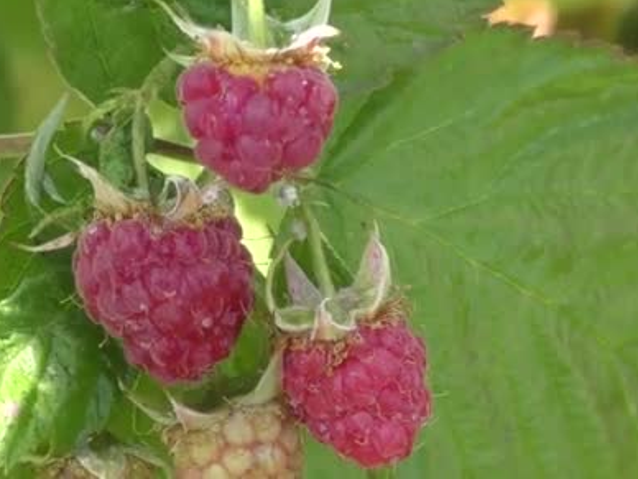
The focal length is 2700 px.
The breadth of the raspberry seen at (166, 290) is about 2.0 centimeters.
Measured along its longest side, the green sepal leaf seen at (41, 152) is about 1.3 centimeters.
